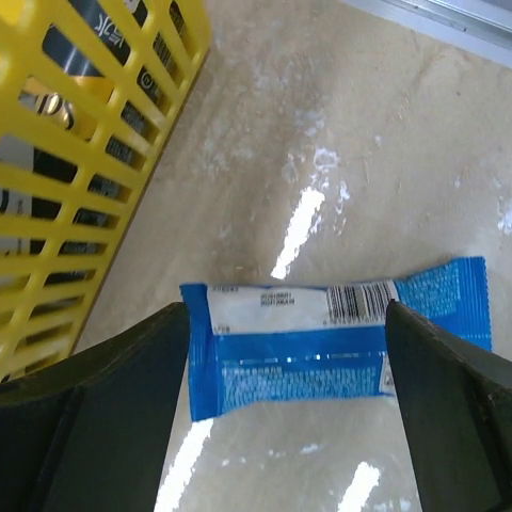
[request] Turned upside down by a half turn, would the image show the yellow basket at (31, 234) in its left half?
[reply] no
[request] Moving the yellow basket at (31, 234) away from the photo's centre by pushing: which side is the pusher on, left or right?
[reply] right
